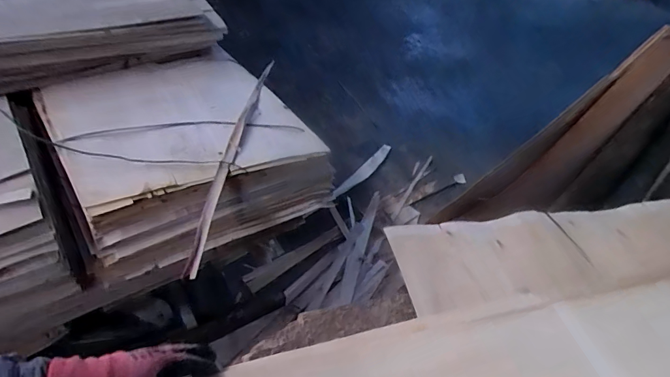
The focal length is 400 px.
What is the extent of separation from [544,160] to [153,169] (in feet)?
3.580

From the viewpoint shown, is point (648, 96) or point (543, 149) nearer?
point (648, 96)

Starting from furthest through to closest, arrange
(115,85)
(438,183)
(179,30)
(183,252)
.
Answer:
(438,183), (179,30), (115,85), (183,252)

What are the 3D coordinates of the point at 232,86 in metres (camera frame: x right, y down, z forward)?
(-0.324, -0.324, 1.272)

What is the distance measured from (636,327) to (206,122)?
1010mm

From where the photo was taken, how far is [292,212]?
1.117 m

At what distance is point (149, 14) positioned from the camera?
1.226 metres

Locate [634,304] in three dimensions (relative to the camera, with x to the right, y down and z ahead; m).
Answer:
(0.424, 0.164, 0.568)

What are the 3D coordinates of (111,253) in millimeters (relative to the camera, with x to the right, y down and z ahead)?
(-482, 140, 865)

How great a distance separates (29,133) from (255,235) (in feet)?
1.868

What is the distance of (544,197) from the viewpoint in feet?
4.241

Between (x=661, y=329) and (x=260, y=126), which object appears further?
(x=260, y=126)

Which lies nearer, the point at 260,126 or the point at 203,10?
the point at 260,126

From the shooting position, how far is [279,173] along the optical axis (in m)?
1.107

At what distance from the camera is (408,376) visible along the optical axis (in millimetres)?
484

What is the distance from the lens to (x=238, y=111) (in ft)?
3.861

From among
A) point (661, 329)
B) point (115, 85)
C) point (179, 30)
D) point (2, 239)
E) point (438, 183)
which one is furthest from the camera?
point (438, 183)

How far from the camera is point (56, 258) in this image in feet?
2.585

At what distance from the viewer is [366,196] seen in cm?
197.2

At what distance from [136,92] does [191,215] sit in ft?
1.436

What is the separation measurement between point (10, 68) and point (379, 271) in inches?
53.18

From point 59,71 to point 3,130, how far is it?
30.2 cm

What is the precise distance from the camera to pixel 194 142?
1.020 m
